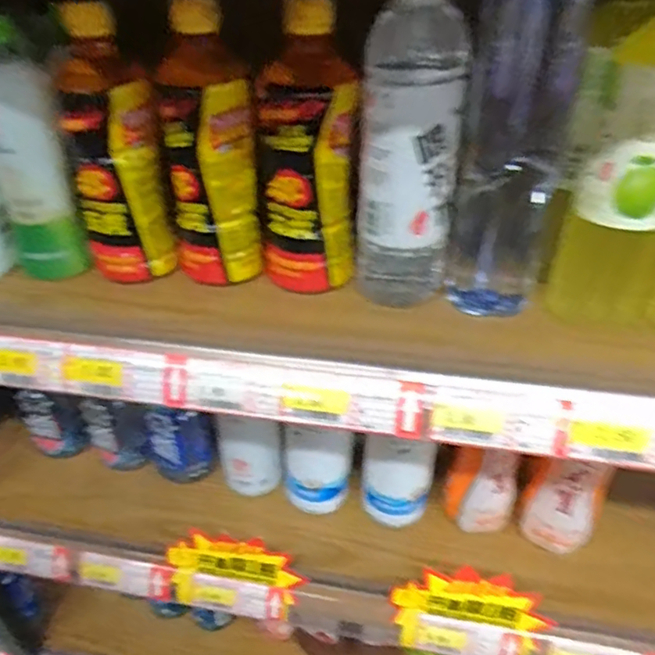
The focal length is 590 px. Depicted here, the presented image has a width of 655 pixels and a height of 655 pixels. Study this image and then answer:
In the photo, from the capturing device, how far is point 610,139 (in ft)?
1.213

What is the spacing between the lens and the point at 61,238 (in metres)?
0.475

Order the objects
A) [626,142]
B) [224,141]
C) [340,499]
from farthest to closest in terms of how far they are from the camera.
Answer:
[340,499]
[224,141]
[626,142]

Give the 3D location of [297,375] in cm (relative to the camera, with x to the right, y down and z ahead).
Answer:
(-2.0, 3.3, 39.8)

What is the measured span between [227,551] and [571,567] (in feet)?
1.154

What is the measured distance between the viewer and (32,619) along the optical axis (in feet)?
2.569

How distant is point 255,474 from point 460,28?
1.454 feet

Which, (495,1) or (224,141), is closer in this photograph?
(495,1)

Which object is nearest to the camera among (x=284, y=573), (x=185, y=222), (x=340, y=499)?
(x=185, y=222)

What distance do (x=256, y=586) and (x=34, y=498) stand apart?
11.51 inches

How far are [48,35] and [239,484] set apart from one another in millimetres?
439

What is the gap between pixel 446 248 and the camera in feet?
1.503

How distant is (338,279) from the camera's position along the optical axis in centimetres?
47.2

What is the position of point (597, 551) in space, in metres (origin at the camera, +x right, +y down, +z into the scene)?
(0.275, 0.229, 0.596)

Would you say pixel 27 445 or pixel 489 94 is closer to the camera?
pixel 489 94

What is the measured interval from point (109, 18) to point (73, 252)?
186mm

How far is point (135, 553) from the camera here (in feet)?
1.925

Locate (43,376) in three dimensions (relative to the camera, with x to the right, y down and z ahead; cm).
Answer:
(-20.6, 3.6, 42.3)

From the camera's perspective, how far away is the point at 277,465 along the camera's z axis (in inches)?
24.50

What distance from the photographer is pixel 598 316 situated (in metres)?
0.450

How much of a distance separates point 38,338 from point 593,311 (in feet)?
1.353

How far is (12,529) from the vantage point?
0.612 meters
